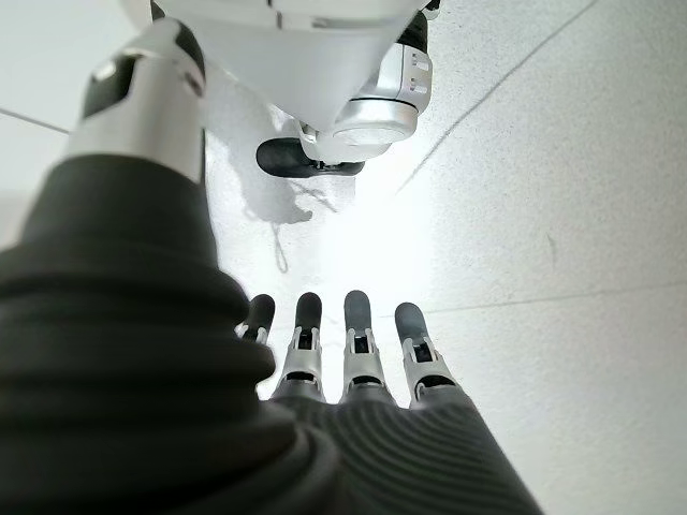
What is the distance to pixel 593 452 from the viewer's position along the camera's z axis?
63.6 centimetres

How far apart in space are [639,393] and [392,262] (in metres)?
0.52

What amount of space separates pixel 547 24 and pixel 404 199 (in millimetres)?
367

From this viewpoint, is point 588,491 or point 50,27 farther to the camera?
point 588,491

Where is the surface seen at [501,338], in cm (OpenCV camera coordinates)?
(32.3, 17.9, 61.2)

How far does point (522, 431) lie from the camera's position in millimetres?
626

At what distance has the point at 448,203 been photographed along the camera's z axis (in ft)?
1.93

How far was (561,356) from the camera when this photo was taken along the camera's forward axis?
0.62 m

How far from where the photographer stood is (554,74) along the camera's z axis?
0.58 metres

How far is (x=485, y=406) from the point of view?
0.62 metres

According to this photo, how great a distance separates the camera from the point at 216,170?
1.852 feet

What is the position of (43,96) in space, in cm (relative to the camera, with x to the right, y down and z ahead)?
(-25.9, -13.3, 32.4)

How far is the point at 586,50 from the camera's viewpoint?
57.6 cm

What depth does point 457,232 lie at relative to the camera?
59.4 cm

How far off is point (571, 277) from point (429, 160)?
1.069 feet

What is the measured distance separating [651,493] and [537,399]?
30.6cm

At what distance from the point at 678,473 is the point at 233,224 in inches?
37.62

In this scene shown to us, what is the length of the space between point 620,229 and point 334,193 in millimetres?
502

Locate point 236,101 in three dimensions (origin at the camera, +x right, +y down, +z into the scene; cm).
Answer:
(-13.9, -22.7, 56.4)

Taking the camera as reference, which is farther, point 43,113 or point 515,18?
point 515,18

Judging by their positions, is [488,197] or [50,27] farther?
[488,197]
